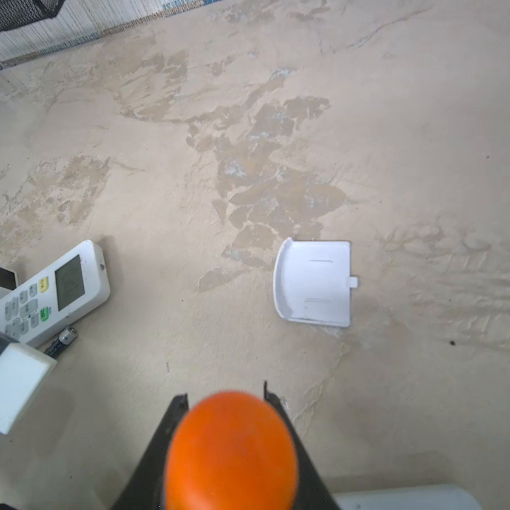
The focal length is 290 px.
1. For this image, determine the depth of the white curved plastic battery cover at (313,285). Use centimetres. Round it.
17 cm.
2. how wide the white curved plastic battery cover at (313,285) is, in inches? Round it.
2 in.
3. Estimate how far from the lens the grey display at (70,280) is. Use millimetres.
231 mm.
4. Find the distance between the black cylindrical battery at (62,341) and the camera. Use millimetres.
222 mm.
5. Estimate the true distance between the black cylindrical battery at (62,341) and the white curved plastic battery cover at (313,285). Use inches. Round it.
7 in.
